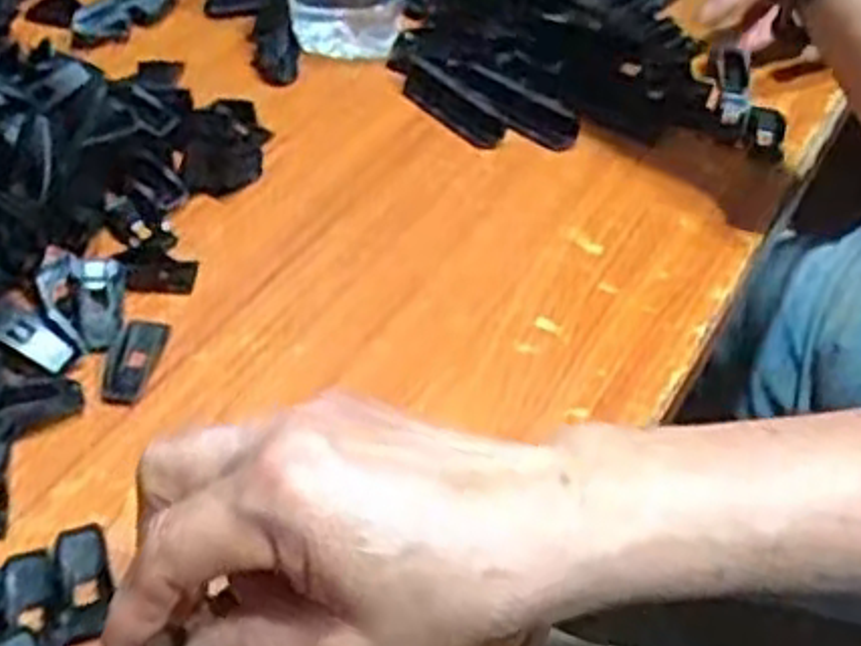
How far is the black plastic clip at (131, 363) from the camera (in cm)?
46.9
